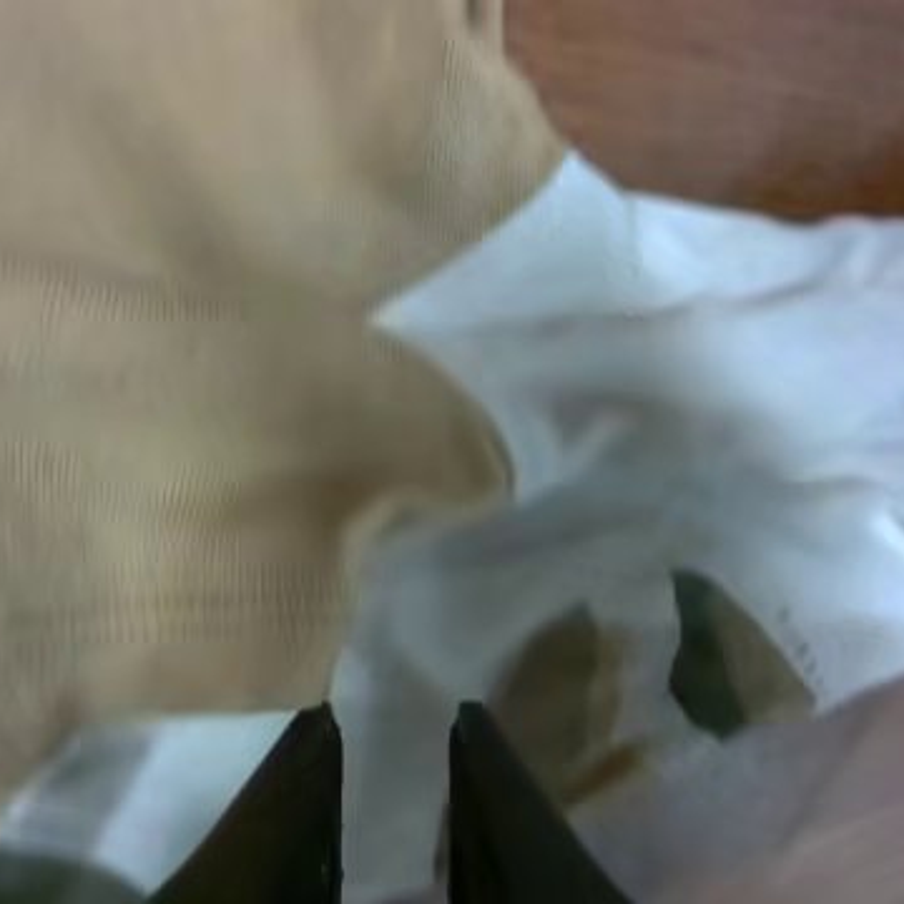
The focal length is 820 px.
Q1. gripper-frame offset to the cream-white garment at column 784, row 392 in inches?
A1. 2.8 inches to the right; 0.6 inches up; 2.8 inches forward

